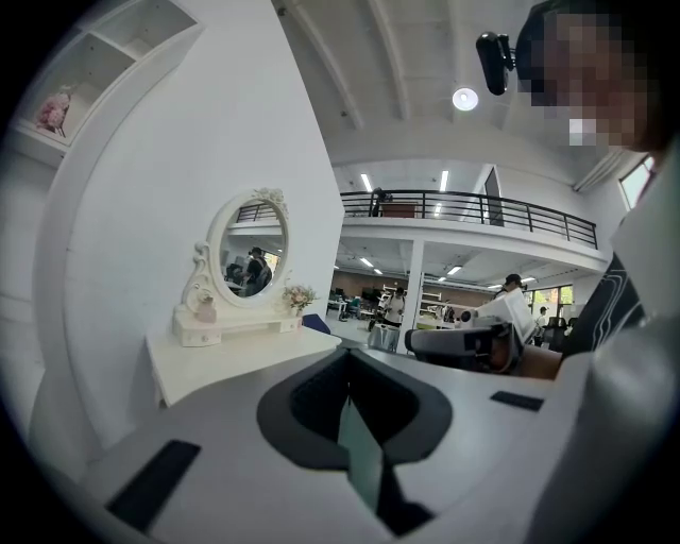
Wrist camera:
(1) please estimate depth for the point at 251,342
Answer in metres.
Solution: 0.688 m
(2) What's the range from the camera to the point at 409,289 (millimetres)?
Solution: 2987 mm
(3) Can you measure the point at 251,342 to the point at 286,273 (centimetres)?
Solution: 51.5 cm
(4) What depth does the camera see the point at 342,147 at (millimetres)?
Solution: 4141 mm
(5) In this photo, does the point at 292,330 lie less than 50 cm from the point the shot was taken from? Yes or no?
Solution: no
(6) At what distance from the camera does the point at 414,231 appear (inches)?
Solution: 124.2 in
